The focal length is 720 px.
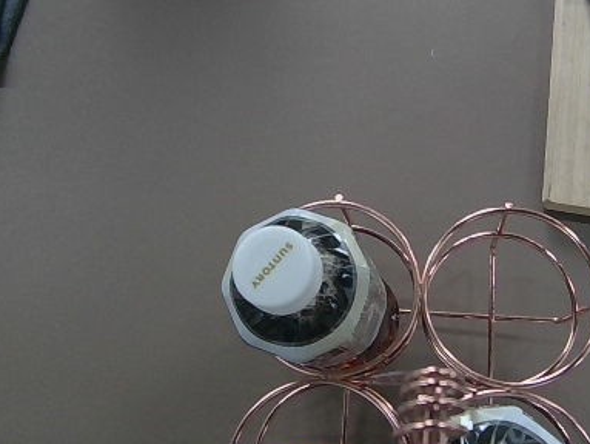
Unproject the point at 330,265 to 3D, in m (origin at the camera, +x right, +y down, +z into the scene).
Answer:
(0.015, 0.018, 0.297)

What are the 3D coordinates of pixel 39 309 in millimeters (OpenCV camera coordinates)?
(-167, 57, 492)

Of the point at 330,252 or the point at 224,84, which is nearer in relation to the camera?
the point at 330,252

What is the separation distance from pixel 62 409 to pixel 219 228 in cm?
14.9

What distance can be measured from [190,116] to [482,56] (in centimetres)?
22.1

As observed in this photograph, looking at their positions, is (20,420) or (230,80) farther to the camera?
(230,80)

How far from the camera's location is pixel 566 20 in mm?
514

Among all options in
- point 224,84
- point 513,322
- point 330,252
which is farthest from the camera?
point 224,84

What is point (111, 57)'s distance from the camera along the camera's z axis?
54.5cm

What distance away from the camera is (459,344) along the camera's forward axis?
46.2 cm

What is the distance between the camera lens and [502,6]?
0.53 meters

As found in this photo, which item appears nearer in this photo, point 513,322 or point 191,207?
point 513,322

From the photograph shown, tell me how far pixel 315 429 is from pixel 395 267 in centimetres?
11.6

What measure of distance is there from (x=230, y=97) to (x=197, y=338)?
17.4 centimetres

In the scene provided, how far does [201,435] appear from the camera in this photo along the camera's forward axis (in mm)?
460

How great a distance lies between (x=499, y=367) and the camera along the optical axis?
0.46 metres

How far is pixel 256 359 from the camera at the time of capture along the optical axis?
0.47 m

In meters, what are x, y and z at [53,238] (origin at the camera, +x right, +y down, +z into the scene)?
(-0.163, 0.011, 0.506)

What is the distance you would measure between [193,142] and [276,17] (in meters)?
0.12

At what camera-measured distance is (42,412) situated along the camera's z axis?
0.47 meters

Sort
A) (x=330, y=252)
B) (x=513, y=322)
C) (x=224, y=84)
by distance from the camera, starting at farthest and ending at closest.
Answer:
(x=224, y=84), (x=513, y=322), (x=330, y=252)

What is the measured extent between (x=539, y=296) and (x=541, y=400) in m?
0.07

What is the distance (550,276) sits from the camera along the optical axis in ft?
1.54
